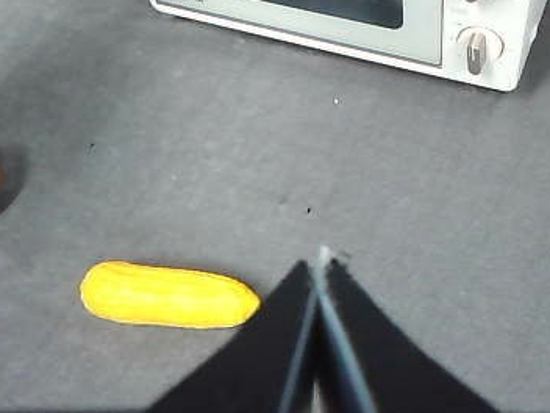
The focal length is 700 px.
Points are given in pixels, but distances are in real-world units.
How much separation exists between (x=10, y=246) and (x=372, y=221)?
30.2 cm

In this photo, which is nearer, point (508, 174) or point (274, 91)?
point (508, 174)

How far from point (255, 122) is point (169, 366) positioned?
0.224 meters

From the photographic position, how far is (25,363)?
555 mm

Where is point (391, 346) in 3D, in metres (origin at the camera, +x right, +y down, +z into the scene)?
(0.016, 0.019, 0.097)

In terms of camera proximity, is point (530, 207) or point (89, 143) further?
point (89, 143)

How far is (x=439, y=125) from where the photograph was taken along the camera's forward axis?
23.67 inches

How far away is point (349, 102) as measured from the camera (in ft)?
2.067

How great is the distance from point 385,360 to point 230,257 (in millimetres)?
482

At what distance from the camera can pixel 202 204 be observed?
0.601 meters

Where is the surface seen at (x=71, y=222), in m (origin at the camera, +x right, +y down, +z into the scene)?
(-0.172, 0.013, 0.613)

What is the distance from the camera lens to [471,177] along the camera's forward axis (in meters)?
0.571

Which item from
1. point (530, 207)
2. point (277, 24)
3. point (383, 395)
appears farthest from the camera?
point (277, 24)

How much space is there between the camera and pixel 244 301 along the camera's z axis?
1.706 feet

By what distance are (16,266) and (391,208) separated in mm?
310

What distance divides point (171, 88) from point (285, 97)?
0.369ft

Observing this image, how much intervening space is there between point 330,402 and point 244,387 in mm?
29

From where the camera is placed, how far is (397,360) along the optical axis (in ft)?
0.306

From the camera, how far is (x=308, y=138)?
2.024 ft

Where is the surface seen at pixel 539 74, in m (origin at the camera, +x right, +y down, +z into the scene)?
(0.237, -0.118, 0.611)

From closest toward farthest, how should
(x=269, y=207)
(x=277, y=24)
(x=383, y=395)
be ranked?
(x=383, y=395)
(x=269, y=207)
(x=277, y=24)

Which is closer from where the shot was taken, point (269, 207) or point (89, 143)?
point (269, 207)

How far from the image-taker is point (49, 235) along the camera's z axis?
61.0 cm
